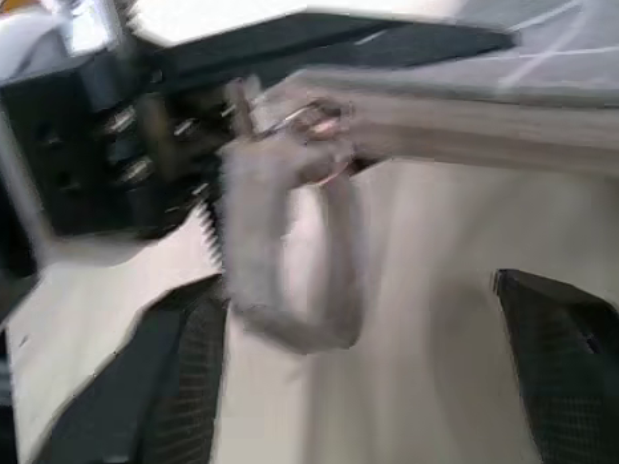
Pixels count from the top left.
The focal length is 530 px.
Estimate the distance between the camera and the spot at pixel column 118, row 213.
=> About 11.6 centimetres.
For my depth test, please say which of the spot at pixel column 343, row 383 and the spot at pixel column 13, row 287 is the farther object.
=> The spot at pixel column 343, row 383.
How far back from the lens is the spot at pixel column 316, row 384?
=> About 16.0 centimetres.
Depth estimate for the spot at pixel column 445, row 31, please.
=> About 9.5 centimetres.
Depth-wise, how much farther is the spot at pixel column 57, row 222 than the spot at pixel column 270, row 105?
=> About 2.5 centimetres.
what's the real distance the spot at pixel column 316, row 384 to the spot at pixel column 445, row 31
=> About 10.8 centimetres.
